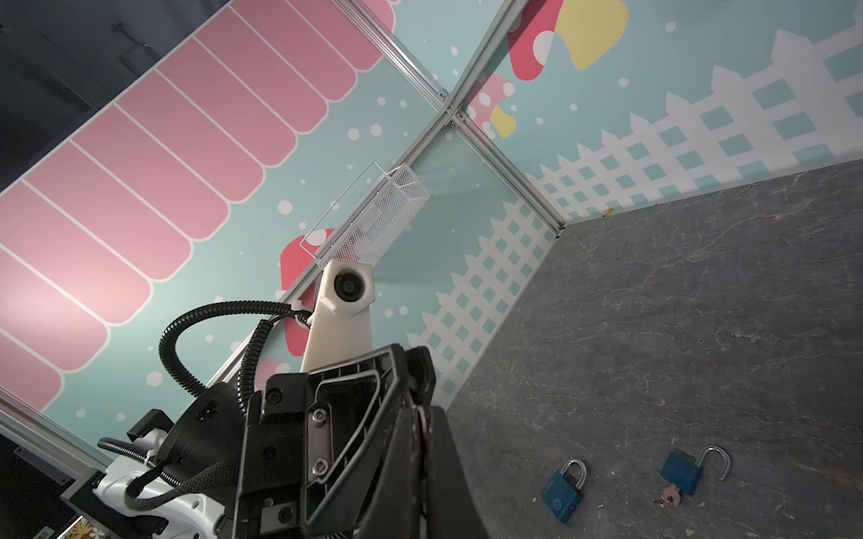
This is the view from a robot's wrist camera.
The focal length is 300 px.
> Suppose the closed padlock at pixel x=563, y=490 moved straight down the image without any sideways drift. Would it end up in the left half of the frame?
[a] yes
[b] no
[b]
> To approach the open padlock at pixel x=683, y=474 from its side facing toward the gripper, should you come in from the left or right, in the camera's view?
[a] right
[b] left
[b]
